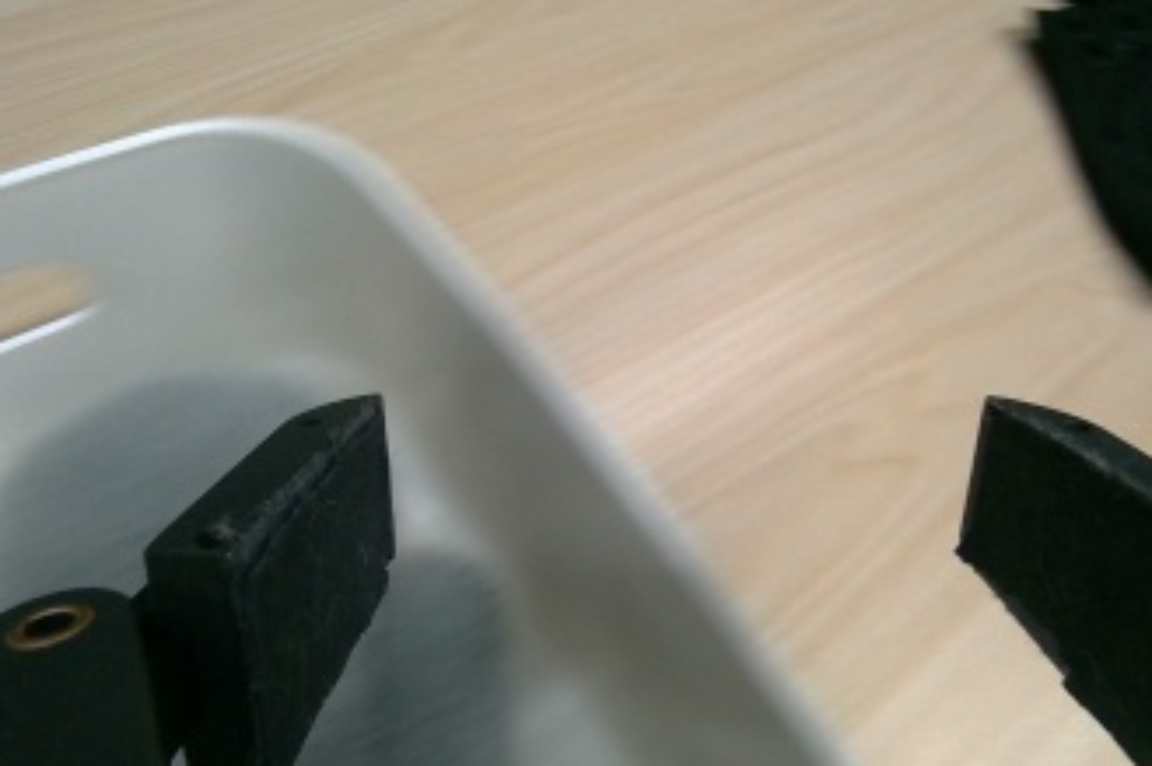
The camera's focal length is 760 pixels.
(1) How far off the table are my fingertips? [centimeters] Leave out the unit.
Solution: 12.3
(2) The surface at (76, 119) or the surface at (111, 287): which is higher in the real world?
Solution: surface at (111, 287)
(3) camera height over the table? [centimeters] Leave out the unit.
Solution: 22.5
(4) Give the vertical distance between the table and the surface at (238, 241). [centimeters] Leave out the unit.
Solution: 6.4
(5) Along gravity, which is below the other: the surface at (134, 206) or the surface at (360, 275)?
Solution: surface at (360, 275)
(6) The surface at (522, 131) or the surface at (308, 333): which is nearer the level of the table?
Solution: surface at (522, 131)
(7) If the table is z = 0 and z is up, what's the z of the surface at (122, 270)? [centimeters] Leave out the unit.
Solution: 6.5
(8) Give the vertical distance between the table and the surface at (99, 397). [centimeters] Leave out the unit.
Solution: 2.4
